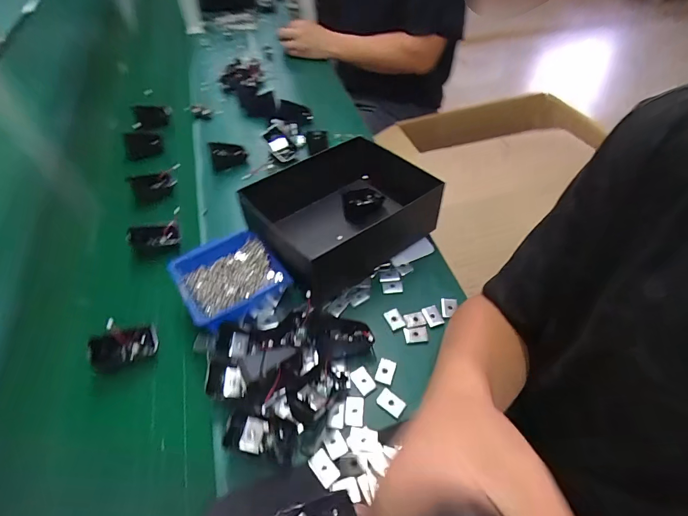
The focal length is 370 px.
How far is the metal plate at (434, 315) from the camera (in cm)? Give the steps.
Edge pixels: (427, 306), (437, 326)
Physical size ≈ 2.9 cm
Size in pixels = √((437 - 427)² + (326 - 306)²) = 22 px
Distance from the camera = focal length · physical size / size in pixels = 370 · 2.9 / 22 = 48.8 cm
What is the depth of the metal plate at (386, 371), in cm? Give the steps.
Edge pixels: (389, 359), (381, 383)
Physical size ≈ 3.0 cm
Size in pixels = √((389 - 381)² + (383 - 359)²) = 25 px
Distance from the camera = focal length · physical size / size in pixels = 370 · 3.0 / 25 = 44.4 cm
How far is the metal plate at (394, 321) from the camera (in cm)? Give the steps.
Edge pixels: (389, 310), (400, 329)
Physical size ≈ 2.9 cm
Size in pixels = √((400 - 389)² + (329 - 310)²) = 22 px
Distance from the camera = focal length · physical size / size in pixels = 370 · 2.9 / 22 = 48.8 cm
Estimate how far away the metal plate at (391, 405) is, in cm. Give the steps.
Edge pixels: (379, 394), (402, 412)
Physical size ≈ 3.3 cm
Size in pixels = √((402 - 379)² + (412 - 394)²) = 29 px
Distance from the camera = focal length · physical size / size in pixels = 370 · 3.3 / 29 = 42.1 cm
